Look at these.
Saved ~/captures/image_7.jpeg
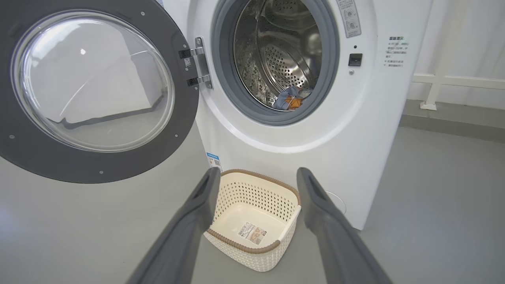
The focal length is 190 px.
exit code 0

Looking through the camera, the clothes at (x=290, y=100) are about 61.5 centimeters away.
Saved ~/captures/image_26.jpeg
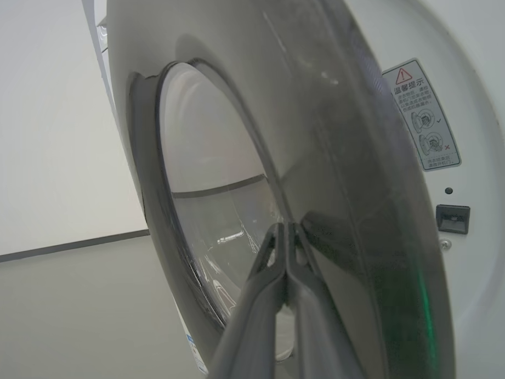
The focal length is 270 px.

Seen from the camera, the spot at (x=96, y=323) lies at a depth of 89.9 centimeters.
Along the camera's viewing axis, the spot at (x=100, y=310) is 95.8 centimeters out.
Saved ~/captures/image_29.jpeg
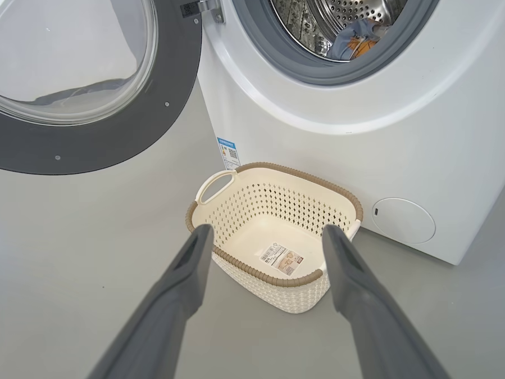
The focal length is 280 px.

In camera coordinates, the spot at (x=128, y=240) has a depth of 65.8 centimeters.
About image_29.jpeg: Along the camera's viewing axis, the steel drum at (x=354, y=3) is 60.2 centimeters out.
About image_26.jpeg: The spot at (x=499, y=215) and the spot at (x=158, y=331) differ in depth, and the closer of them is the spot at (x=499, y=215).
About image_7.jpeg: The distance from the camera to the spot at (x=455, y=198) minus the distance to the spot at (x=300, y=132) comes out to 10.2 centimeters.
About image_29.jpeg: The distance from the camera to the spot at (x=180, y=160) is 89.0 centimeters.
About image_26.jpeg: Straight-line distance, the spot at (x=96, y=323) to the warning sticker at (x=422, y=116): 106.4 centimeters.
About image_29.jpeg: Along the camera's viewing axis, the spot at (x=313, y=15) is 63.3 centimeters out.
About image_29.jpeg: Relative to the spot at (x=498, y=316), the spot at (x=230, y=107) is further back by 18.3 centimeters.
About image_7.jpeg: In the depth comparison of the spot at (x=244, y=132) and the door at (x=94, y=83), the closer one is the door at (x=94, y=83).
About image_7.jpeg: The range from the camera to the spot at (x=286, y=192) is 53.9 centimeters.
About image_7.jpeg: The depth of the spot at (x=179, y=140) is 54.5 centimeters.
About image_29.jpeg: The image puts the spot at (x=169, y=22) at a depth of 42.1 centimeters.
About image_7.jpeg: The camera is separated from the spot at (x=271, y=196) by 58.6 centimeters.
